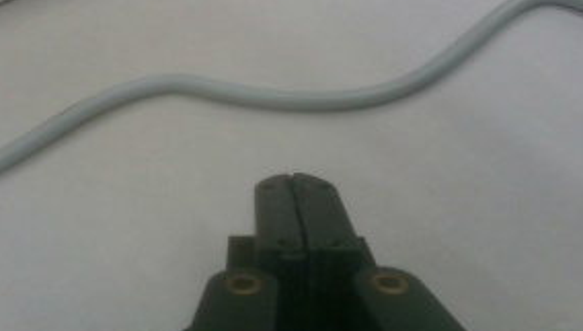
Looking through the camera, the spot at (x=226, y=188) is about 16.6 cm away.
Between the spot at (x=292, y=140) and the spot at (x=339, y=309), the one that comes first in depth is the spot at (x=339, y=309).
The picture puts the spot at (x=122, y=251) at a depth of 15.6 cm.
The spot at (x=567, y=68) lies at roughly 18.9 cm from the camera.
